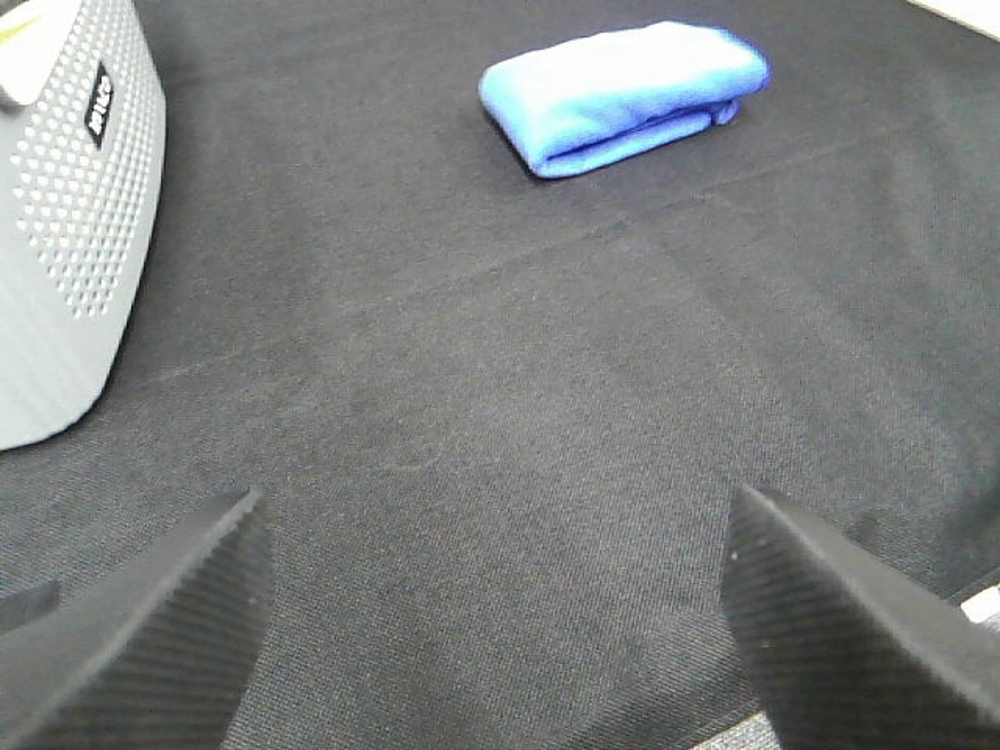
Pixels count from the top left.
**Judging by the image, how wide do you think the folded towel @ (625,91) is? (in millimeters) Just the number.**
92

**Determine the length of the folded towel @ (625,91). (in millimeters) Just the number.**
189

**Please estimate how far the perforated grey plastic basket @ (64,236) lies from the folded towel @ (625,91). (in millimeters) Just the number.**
354

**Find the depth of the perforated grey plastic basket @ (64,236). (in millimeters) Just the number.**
387

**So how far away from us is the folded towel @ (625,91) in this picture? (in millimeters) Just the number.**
528

